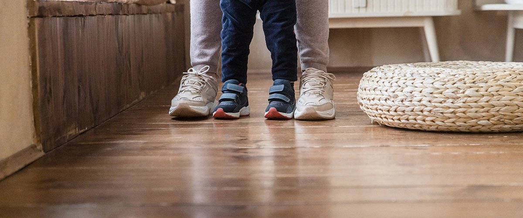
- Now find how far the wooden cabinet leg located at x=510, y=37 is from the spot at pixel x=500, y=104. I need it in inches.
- 61.2in or so.
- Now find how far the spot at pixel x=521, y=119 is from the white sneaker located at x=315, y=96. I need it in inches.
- 21.1in or so.
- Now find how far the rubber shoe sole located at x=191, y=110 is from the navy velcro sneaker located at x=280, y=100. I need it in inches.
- 9.6in or so.
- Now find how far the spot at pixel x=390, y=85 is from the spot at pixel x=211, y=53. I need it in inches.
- 22.3in or so.
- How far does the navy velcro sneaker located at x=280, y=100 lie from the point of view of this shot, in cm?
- Looks like 206.7cm.
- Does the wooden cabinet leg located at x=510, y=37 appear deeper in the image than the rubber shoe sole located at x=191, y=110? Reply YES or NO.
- YES
